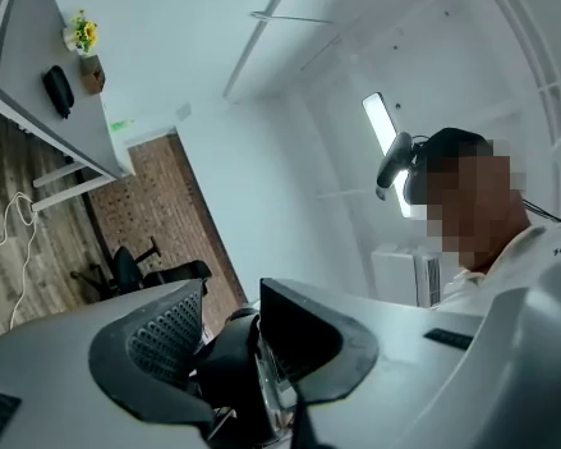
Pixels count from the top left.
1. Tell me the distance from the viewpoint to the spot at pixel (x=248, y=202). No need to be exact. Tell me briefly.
Seen from the camera, the spot at pixel (x=248, y=202) lies at a depth of 95 in.
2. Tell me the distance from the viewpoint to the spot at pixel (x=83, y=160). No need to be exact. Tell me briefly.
Seen from the camera, the spot at pixel (x=83, y=160) lies at a depth of 20 in.
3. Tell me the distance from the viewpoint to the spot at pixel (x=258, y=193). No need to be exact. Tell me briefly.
Seen from the camera, the spot at pixel (x=258, y=193) lies at a depth of 98 in.
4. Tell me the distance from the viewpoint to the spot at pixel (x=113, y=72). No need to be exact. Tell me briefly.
Seen from the camera, the spot at pixel (x=113, y=72) lies at a depth of 30 in.
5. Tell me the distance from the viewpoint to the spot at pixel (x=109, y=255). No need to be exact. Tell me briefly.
Seen from the camera, the spot at pixel (x=109, y=255) lies at a depth of 68 in.
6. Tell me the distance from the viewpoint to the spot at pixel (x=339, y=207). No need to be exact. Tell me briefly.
Seen from the camera, the spot at pixel (x=339, y=207) lies at a depth of 112 in.
